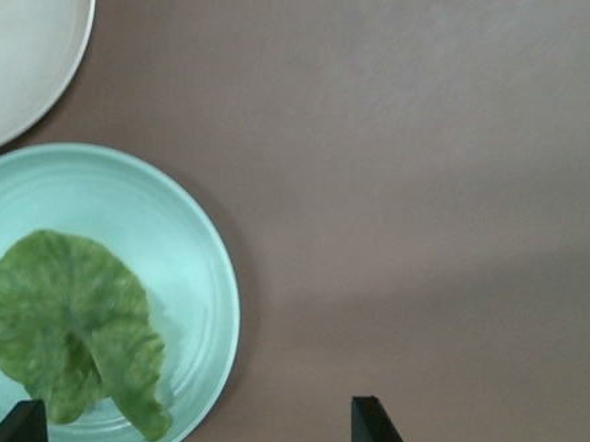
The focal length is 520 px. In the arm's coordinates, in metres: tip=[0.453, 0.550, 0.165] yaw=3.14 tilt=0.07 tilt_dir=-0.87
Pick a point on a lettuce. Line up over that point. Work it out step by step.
Lettuce: pixel (67, 342)
Going straight down, the gripper lands at: (225, 302)
Offset right in the picture ~ -0.092 m
Offset up in the picture ~ -0.022 m
Picture right, in the arm's axes = (cos(yaw), sin(yaw)) = (cos(3.14), sin(3.14)) = (-1.000, 0.002)
Picture up, in the arm's axes = (-sin(yaw), cos(yaw)) = (-0.002, -1.000)
Move = offset right * picture right + offset up * picture up = -0.092 * (-1.000, 0.002) + (-0.022) * (-0.002, -1.000) = (0.092, 0.022) m
Target = tip + move = (0.453, 0.550) + (0.092, 0.022) = (0.545, 0.572) m
Distance to move = sqrt(0.092**2 + 0.022**2) = 0.095 m
Lined up to begin with (within 0.02 m)? 0.095 >= 0.02, so no
